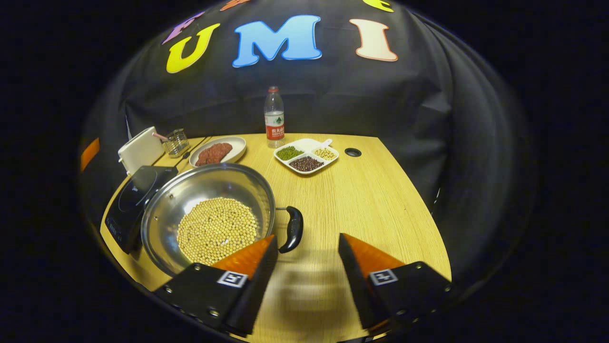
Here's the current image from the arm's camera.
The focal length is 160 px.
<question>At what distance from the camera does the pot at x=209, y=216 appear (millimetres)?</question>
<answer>Roughly 243 millimetres.</answer>
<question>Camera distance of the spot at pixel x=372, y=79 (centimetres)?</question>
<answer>Roughly 40.6 centimetres.</answer>
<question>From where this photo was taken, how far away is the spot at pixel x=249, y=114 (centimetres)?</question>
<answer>Roughly 53.2 centimetres.</answer>
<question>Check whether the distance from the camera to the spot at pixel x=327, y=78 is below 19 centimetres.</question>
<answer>No.</answer>
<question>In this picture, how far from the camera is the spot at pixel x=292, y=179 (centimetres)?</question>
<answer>Roughly 35.6 centimetres.</answer>
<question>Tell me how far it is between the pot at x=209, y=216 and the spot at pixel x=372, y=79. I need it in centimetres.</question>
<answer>Roughly 66.0 centimetres.</answer>
